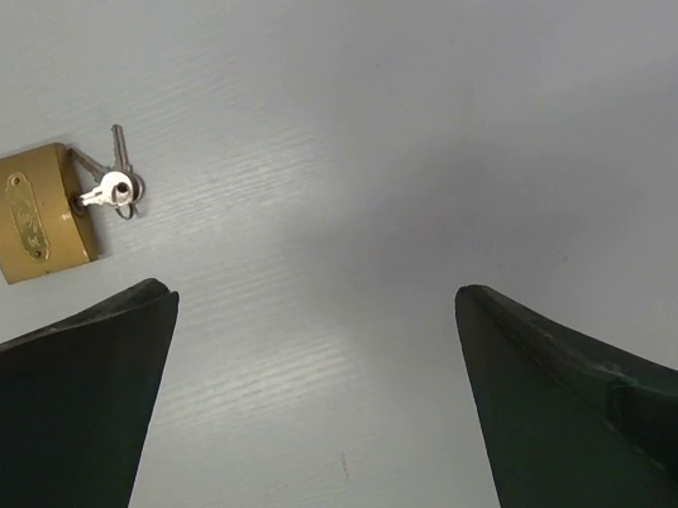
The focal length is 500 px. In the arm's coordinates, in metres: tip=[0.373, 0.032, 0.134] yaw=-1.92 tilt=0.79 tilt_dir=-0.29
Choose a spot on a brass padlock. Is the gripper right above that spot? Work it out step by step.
Brass padlock: pixel (25, 191)
Going straight down, the gripper lands at: (331, 247)
Offset right in the image ≈ -0.161 m
Offset up in the image ≈ 0.031 m
Image right, in the arm's axes = (cos(yaw), sin(yaw)) = (cos(-1.92), sin(-1.92)) = (-0.342, -0.940)
Image up, in the arm's axes = (-sin(yaw), cos(yaw)) = (0.940, -0.342)
Move = offset right * image right + offset up * image up = -0.161 * (-0.342, -0.940) + 0.031 * (0.940, -0.342) = (0.084, 0.141) m
New position = tip + move = (0.373, 0.032) + (0.084, 0.141) = (0.457, 0.173) m
Length of the move = sqrt(0.084^2 + 0.141^2) = 0.164 m
Lined up (within 0.02 m)? 0.164 >= 0.02, so no
